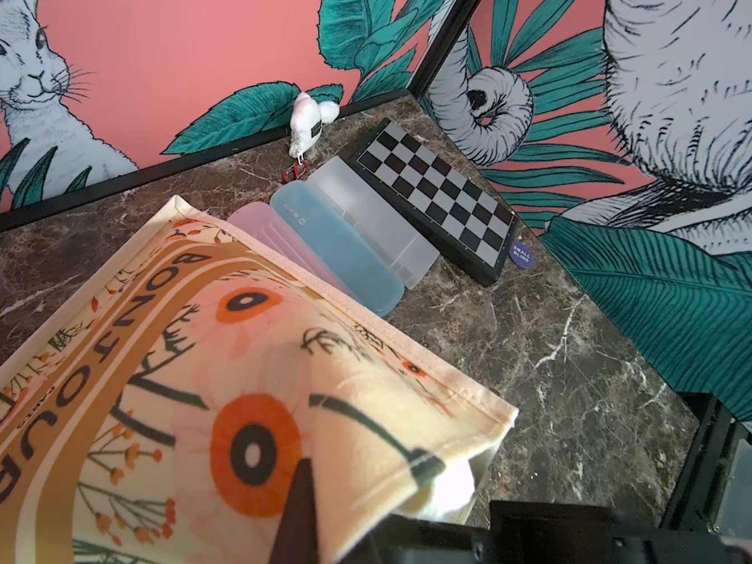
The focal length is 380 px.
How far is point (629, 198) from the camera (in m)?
0.612
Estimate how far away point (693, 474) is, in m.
0.541
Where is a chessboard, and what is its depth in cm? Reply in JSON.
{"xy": [450, 209], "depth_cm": 60.0}
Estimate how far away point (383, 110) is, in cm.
71.3
